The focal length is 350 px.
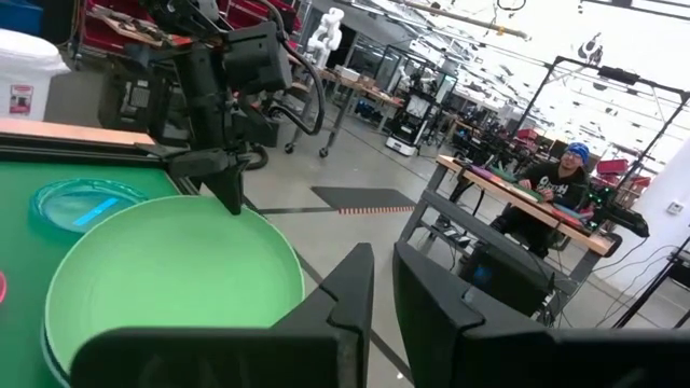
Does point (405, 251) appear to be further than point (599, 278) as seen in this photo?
No

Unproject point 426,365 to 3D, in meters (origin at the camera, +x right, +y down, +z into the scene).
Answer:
(0.017, 0.037, 0.075)

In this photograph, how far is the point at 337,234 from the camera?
266.4 cm

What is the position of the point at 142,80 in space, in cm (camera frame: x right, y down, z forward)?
(-147.6, -84.2, 251.1)

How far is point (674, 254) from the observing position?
2051 millimetres

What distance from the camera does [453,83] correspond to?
5.292 m

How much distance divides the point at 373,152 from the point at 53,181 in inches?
196.58

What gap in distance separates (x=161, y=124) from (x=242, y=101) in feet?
8.964

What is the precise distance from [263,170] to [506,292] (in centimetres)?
218.3

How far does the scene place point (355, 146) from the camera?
17.519 ft

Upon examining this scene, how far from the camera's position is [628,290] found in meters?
3.669

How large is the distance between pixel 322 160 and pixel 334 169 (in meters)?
0.249

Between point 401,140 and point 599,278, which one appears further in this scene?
point 401,140

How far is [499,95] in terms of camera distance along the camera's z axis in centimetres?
500.8

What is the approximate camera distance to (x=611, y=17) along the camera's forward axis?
4171mm

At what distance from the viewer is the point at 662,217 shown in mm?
3678

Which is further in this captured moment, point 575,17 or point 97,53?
point 575,17

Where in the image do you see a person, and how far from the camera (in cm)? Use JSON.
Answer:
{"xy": [561, 178], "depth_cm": 245.0}
